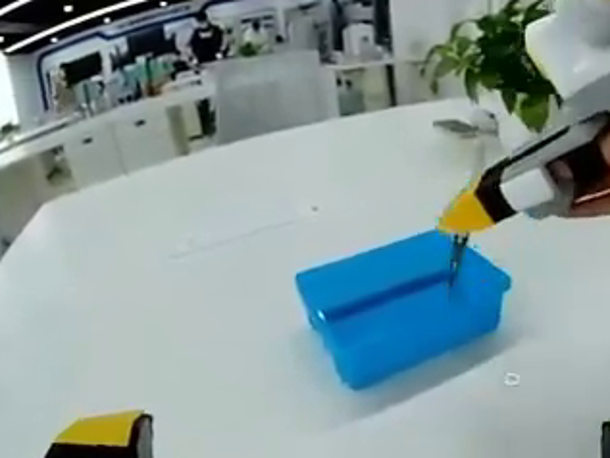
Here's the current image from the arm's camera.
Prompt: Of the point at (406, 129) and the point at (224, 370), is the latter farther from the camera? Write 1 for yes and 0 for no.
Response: 0

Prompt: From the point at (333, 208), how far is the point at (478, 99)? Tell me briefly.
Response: Close to 0.433 m.

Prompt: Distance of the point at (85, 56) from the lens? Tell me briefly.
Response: Estimated at 4.256 m.

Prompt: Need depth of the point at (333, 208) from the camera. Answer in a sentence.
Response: The camera is 0.634 m from the point at (333, 208).

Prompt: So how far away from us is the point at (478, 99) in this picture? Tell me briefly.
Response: Around 0.784 m.

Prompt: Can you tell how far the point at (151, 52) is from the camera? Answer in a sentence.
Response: Its depth is about 4.719 m.

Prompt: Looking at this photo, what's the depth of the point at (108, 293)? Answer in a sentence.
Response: It's about 0.529 m away.

